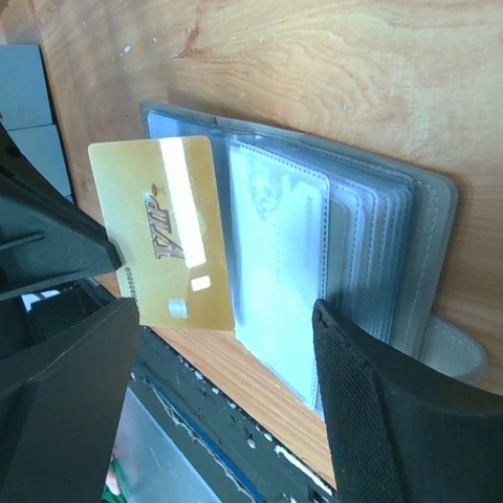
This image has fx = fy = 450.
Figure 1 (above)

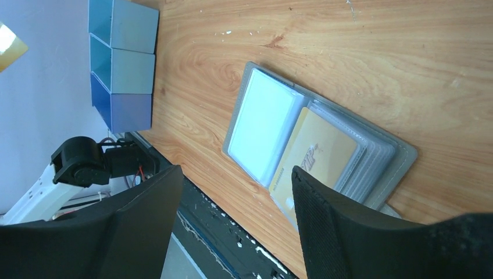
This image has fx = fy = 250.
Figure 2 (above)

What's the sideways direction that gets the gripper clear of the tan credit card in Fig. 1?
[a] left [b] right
[b] right
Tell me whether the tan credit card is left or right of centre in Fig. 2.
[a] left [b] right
[b] right
